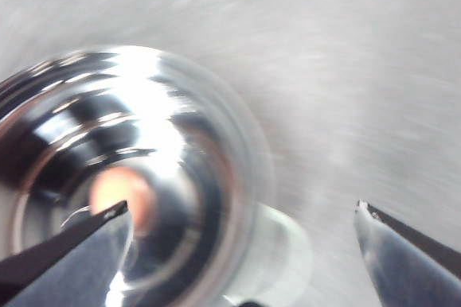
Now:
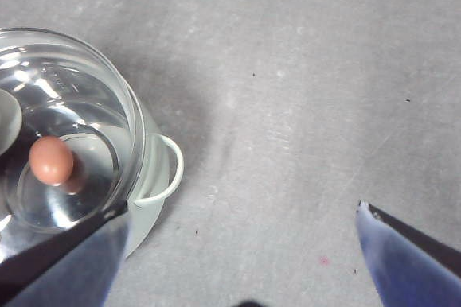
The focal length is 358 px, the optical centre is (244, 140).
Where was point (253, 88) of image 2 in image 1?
[376, 142]
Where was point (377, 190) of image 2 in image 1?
out of view
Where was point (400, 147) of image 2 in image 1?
out of view
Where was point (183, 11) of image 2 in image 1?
[304, 27]
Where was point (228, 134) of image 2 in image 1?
[337, 195]
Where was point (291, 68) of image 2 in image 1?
[427, 127]
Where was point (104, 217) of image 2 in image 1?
on the gripper
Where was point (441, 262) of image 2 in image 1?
on the gripper
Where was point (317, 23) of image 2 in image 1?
out of view
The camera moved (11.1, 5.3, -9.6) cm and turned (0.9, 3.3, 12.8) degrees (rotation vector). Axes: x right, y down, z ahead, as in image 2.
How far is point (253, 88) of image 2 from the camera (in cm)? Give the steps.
Same point in image 1: (376, 142)
Lens distortion: small
Without the rotation = (376, 142) rotated by (-0.9, -3.3, -12.8) degrees = (351, 121)
Parallax in x = 351 - 253 = 98 px
Pixels from centre = 351 - 244 = 107 px
Depth = (focal length * move right - pixels from centre * move ahead) / parallax = (358 * 11.1 - 107 * (-9.6)) / 98 = (3973.8 - (-1027.2)) / 98 = 5001 / 98 = 51.0 cm
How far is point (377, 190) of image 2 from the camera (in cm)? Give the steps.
Same point in image 1: out of view, so can't triangulate
Depth by eye ~ 46.2 cm
